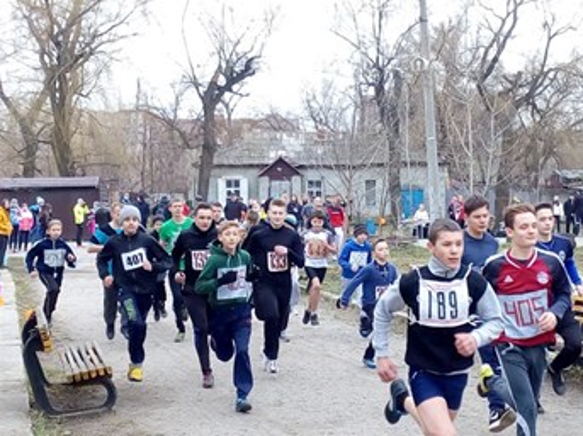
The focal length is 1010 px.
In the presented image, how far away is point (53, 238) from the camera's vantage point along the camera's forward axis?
14520 millimetres

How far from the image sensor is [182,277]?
10.7 metres

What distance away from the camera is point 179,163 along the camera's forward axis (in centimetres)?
7786

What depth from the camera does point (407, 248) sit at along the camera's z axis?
101ft

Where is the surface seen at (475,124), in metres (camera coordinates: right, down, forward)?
(5.52, -2.82, 30.22)

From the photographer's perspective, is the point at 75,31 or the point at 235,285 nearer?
the point at 235,285

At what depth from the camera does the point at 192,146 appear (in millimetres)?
61734

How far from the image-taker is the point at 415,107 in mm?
40087

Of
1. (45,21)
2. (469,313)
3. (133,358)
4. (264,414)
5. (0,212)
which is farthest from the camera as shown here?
(45,21)

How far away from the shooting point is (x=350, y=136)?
117 ft

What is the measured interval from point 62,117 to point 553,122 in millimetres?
25079

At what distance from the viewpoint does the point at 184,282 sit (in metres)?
10.7

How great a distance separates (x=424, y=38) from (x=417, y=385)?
51.6 feet

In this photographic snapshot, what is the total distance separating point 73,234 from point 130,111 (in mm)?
27945

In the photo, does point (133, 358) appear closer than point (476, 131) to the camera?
Yes

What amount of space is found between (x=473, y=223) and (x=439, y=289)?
7.84 ft

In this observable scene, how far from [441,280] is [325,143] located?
33339 mm

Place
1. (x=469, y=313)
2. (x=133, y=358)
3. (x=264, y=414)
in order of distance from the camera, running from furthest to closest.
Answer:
(x=133, y=358)
(x=264, y=414)
(x=469, y=313)

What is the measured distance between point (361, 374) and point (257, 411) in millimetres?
2223

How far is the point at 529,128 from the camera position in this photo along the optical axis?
150 feet

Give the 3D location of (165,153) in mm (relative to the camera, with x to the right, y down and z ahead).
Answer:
(-9331, -4791, 76313)

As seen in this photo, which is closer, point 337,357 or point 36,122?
point 337,357

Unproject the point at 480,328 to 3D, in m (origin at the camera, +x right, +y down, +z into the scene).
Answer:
(1.10, 0.64, 5.82)
